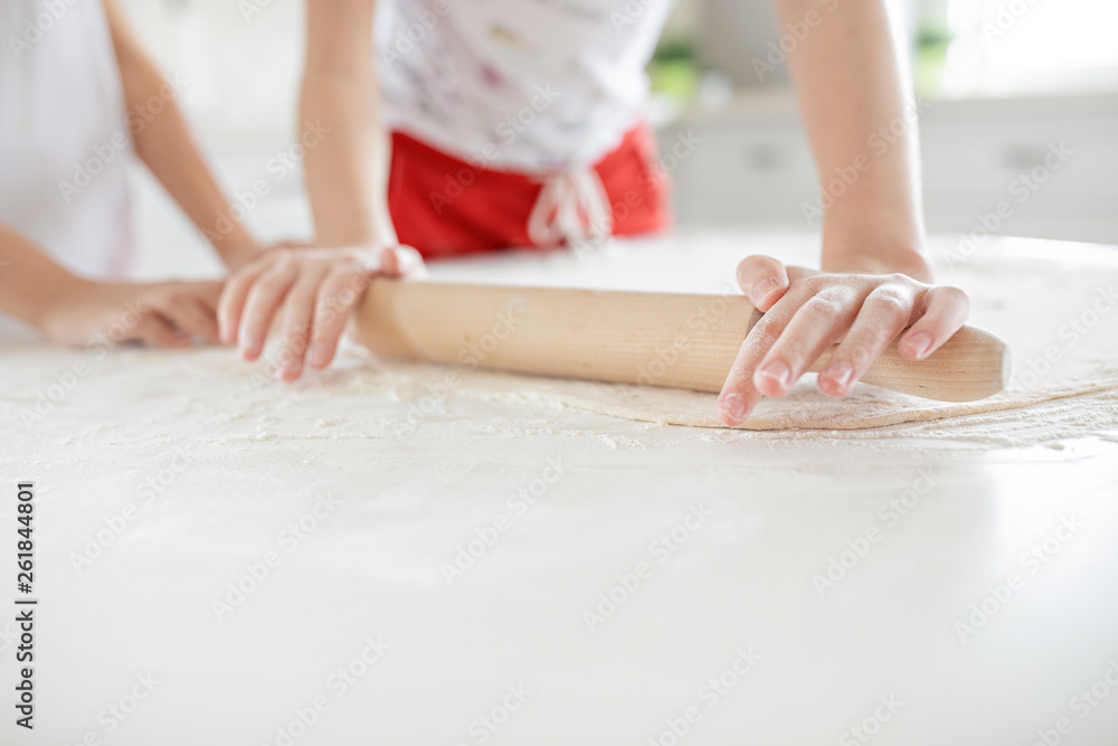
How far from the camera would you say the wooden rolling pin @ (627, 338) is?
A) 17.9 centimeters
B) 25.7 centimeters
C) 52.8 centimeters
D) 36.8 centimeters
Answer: C
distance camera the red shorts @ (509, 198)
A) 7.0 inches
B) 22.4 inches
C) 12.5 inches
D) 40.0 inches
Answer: D
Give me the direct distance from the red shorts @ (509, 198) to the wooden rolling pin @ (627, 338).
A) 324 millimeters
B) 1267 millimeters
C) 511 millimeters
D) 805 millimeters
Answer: C
